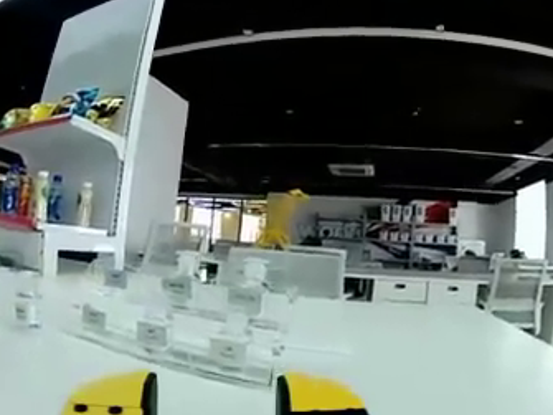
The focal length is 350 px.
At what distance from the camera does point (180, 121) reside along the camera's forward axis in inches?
154.93

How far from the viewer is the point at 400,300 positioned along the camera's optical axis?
234.3 centimetres

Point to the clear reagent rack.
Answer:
[174,323]

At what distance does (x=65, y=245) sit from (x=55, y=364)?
77.5cm

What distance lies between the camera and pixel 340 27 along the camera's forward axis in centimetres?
271.1

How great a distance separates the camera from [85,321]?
1.525 ft

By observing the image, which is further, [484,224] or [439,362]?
[484,224]

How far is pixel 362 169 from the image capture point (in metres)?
5.45

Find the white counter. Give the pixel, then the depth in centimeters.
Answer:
[471,389], 38.0 centimeters

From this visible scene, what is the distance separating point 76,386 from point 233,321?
0.22 metres

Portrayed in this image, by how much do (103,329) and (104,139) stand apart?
908 mm

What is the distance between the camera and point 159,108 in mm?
3526

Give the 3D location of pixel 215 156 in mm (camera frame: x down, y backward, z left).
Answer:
(-878, -5865, 1032)

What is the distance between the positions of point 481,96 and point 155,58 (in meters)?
3.72

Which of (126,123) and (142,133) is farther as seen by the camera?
(142,133)

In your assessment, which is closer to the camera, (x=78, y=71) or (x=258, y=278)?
(x=258, y=278)

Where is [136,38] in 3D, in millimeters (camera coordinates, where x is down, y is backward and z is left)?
(-755, -1327, 596)

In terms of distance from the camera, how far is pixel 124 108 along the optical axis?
128.7 cm

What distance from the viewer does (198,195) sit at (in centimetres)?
540.4
